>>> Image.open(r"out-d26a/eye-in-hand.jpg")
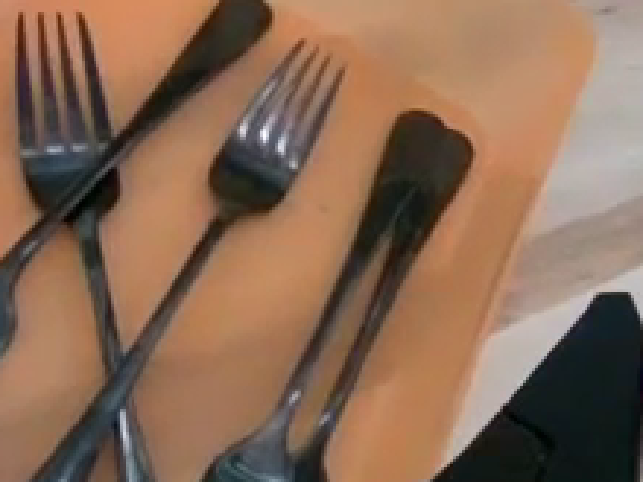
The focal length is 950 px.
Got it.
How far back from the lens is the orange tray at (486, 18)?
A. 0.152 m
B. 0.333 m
B
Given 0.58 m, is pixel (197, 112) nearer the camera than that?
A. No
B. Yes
B
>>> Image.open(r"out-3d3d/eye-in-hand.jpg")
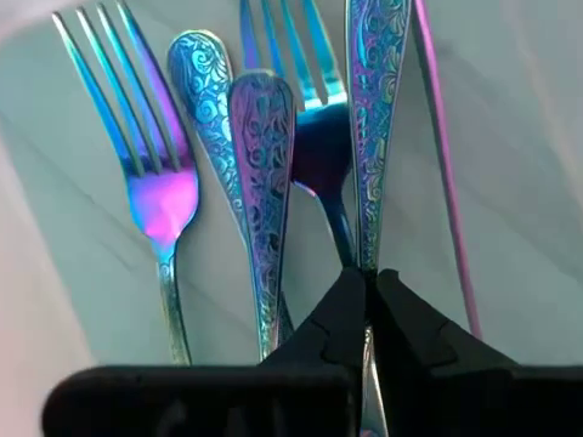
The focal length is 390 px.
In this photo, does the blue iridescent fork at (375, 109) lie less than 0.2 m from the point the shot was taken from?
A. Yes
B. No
A
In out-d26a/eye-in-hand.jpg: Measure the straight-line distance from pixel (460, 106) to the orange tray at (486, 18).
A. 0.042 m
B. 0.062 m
A
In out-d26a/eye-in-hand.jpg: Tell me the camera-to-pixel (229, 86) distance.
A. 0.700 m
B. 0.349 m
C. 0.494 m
B
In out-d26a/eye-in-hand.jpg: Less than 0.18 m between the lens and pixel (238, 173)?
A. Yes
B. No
B
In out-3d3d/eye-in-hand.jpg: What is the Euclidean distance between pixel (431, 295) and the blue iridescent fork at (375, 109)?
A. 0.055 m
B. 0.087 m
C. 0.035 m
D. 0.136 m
A
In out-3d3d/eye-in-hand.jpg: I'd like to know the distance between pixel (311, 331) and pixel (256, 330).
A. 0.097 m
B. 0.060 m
B
